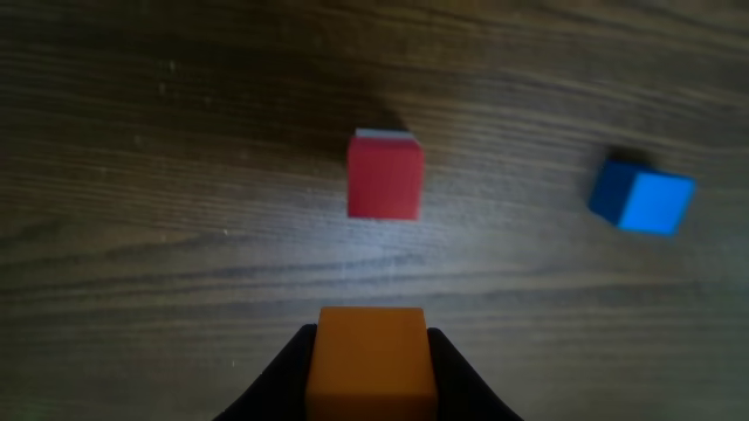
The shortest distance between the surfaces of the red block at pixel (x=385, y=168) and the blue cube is 3.8 inches.
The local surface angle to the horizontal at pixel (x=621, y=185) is 89°.
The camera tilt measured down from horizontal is 71°.
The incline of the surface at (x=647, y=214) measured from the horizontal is 2°.
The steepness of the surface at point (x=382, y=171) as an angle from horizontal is 2°.
